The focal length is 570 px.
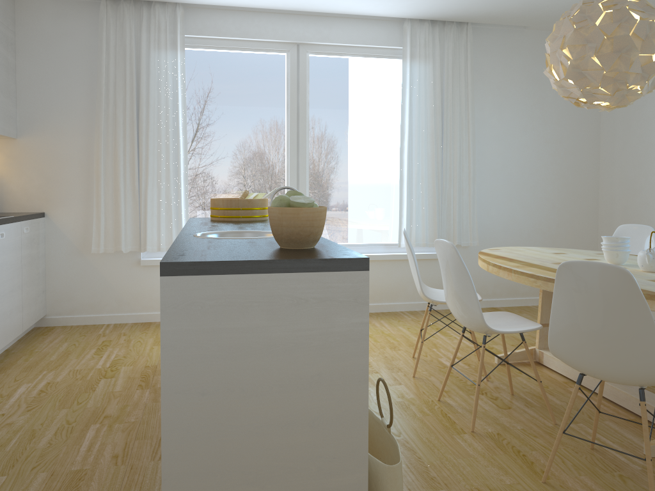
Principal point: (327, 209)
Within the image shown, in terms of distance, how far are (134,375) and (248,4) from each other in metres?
3.08

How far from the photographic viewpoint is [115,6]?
4.70 meters

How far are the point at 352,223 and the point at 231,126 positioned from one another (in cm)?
142

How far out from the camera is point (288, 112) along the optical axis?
5.13 metres

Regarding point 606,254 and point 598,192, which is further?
point 598,192

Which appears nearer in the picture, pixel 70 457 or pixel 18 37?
pixel 70 457

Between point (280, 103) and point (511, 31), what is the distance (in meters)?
2.35

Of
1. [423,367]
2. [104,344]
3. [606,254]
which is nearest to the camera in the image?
[606,254]

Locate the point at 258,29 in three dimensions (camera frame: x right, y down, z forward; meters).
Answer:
(-0.60, -1.58, 4.97)

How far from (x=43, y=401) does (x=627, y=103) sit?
11.5ft

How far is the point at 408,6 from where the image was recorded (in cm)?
480

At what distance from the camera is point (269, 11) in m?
4.98

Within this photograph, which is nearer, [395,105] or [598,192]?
[395,105]

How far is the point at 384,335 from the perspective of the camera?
4439 millimetres

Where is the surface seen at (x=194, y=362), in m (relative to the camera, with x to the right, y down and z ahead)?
(-0.37, 0.43, 1.59)

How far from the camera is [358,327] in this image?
1687mm

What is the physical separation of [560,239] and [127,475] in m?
4.67

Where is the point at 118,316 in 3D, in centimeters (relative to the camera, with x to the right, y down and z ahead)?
(-178, 90, 481)

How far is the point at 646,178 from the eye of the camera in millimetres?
5103

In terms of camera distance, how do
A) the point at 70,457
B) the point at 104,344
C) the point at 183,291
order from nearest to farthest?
the point at 183,291 < the point at 70,457 < the point at 104,344

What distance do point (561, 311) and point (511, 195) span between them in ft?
11.6

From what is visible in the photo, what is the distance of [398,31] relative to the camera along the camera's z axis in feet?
17.2

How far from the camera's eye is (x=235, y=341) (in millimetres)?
1613
